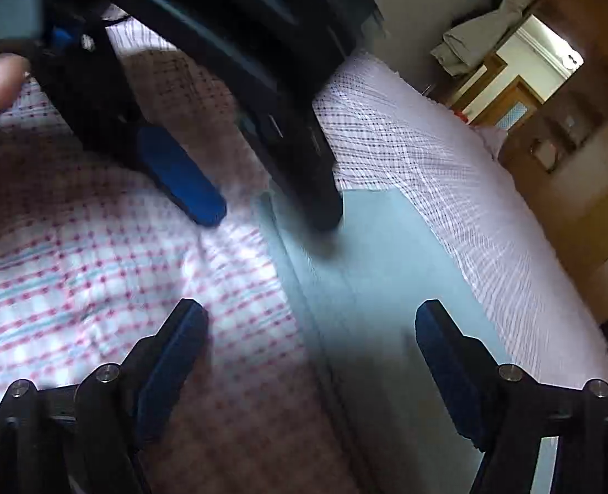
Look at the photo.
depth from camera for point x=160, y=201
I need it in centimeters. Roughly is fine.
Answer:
15 cm or so.
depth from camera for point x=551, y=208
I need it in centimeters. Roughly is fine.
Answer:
201 cm or so.
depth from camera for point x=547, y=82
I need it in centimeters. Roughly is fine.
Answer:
250 cm or so.
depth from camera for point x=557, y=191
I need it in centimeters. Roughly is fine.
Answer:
198 cm or so.
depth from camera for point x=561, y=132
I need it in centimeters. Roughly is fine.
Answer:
202 cm or so.
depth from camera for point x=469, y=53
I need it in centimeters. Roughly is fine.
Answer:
200 cm or so.
